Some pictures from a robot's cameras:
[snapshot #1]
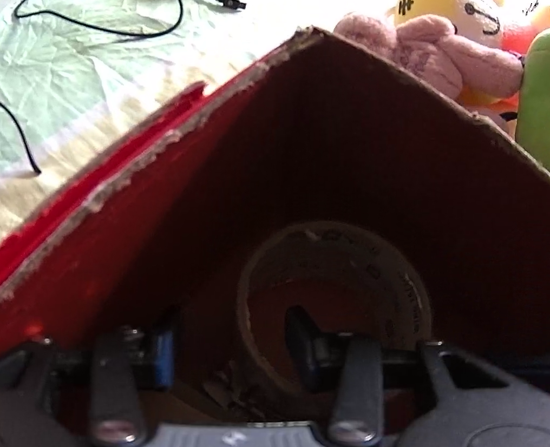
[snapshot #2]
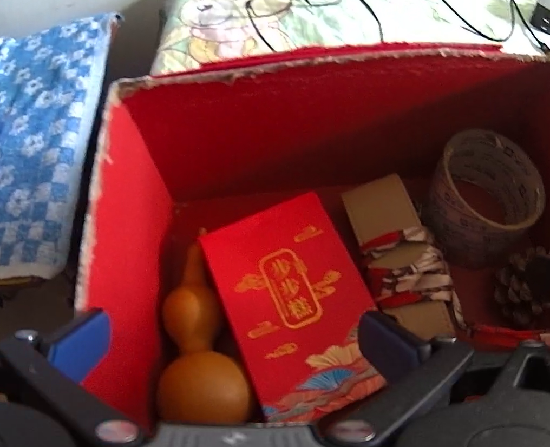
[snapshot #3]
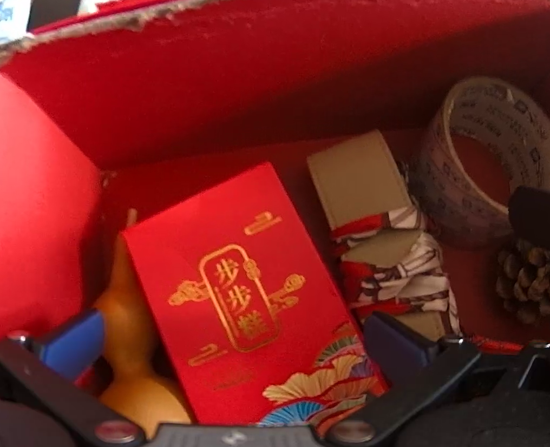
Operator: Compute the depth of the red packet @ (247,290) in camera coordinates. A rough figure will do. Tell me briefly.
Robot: Depth: 18 cm.
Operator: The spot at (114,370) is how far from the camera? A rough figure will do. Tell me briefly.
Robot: Looks like 18 cm.
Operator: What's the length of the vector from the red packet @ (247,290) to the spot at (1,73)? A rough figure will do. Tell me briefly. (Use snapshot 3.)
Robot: Best guess: 14 cm.
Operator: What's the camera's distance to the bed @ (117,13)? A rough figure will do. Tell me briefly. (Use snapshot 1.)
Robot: It's roughly 34 cm from the lens.
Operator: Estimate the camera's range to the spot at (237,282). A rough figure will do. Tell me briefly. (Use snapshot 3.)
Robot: It's roughly 18 cm from the lens.
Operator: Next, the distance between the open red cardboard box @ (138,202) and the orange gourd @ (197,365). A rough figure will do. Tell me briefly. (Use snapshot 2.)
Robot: That's roughly 10 cm.
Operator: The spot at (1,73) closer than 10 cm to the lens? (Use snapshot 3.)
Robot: no
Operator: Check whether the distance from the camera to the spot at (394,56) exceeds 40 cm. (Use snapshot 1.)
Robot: no
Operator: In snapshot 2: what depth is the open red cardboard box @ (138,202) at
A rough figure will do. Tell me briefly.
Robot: 23 cm.
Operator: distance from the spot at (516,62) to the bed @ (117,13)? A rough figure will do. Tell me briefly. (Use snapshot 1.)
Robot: It's about 36 cm.
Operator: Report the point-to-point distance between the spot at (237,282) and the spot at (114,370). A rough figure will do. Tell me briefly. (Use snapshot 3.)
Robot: Around 8 cm, point to point.
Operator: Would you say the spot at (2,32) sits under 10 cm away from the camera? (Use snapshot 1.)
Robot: no
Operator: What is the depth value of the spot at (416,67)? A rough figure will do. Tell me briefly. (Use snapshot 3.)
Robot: Roughly 19 cm from the viewpoint.
